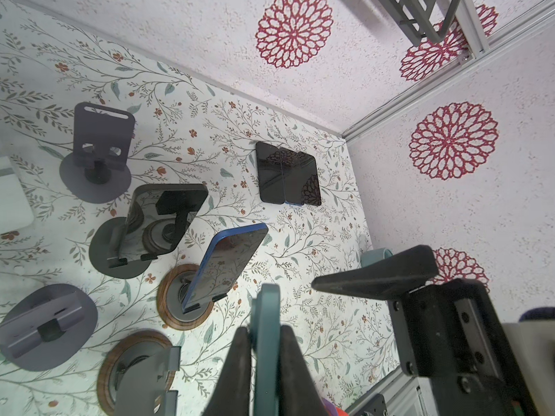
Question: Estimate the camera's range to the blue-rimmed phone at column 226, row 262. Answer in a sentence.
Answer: The camera is 26 centimeters from the blue-rimmed phone at column 226, row 262.

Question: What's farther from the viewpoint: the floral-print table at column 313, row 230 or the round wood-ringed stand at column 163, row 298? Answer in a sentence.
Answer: The floral-print table lies farther out.

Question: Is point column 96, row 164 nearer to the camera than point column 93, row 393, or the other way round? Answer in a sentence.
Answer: It's point column 93, row 393.

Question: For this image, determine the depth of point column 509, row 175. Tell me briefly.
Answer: 60 centimeters from the camera.

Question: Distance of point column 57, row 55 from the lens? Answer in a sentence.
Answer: Point column 57, row 55 sits about 34 centimeters away.

